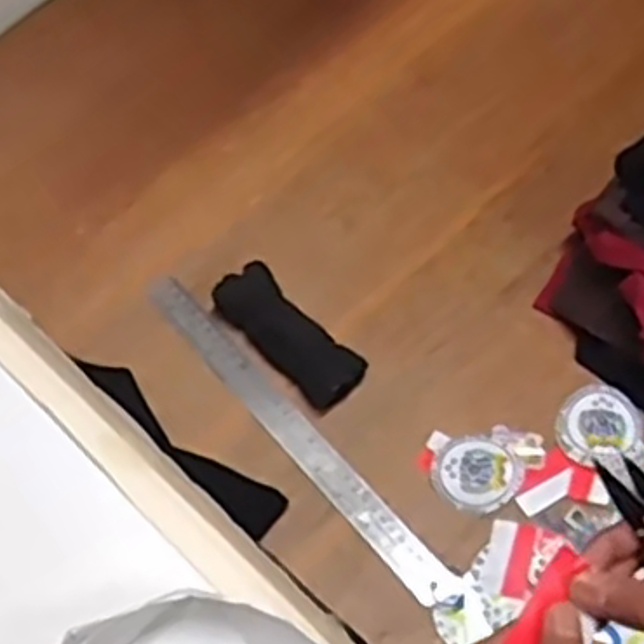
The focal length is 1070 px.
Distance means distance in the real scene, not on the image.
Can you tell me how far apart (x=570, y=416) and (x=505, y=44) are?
1.156 feet

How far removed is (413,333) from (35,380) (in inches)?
12.43

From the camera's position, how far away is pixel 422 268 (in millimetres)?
850

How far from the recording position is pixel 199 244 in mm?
872

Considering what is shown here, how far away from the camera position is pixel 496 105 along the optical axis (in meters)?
0.93

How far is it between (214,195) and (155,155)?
0.07 meters

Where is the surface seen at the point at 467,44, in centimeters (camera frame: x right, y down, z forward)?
(12.6, -23.8, 96.1)

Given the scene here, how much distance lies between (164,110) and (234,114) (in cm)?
6.1

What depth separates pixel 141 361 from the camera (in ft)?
2.66

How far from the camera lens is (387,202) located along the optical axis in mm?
894

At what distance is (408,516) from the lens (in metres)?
0.76

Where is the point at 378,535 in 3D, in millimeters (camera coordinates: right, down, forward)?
(41, 152, 754)

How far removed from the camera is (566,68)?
0.95 m

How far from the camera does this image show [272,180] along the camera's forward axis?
910 mm

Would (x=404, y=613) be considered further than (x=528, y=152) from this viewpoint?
No

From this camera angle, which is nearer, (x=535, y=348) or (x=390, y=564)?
(x=390, y=564)

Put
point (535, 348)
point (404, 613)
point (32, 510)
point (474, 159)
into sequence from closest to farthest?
point (32, 510) < point (404, 613) < point (535, 348) < point (474, 159)

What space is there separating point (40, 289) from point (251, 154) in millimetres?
215

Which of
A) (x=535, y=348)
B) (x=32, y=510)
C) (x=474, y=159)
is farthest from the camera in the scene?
(x=474, y=159)

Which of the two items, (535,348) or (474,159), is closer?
(535,348)

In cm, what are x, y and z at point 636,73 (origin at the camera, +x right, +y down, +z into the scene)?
(26.6, -20.8, 94.0)

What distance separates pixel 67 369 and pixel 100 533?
0.354 ft

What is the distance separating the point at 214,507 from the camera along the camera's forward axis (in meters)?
0.61
